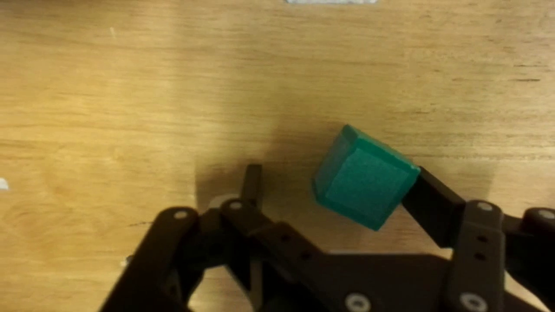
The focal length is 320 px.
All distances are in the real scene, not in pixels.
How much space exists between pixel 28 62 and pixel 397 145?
0.18 m

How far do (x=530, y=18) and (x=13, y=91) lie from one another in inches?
9.22

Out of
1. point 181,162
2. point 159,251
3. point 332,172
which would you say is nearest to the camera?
point 159,251

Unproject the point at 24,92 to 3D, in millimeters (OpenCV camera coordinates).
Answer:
(-119, -30, 149)

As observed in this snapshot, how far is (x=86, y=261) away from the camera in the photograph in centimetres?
17.6

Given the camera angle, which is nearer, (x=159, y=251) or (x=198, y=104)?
(x=159, y=251)

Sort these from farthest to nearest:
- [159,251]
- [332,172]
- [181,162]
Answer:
1. [181,162]
2. [332,172]
3. [159,251]

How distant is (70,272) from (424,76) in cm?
21.2

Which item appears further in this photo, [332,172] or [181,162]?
[181,162]

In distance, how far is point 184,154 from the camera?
0.16 meters

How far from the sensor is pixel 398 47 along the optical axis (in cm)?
14.2

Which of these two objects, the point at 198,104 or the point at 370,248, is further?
the point at 370,248

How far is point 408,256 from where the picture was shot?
3.72 inches

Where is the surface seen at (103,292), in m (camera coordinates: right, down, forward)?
(-0.100, 0.077, 0.182)

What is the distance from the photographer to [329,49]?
0.14 meters

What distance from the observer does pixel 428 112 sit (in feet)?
0.49

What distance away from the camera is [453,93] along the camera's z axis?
0.15m

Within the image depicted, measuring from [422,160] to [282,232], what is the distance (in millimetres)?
97

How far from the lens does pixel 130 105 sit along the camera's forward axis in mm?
150

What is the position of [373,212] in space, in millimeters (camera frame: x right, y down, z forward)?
(41, 24, 138)

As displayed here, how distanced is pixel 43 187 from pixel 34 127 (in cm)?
3.1

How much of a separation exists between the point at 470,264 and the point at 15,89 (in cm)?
19.3

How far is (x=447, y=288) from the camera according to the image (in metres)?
0.07
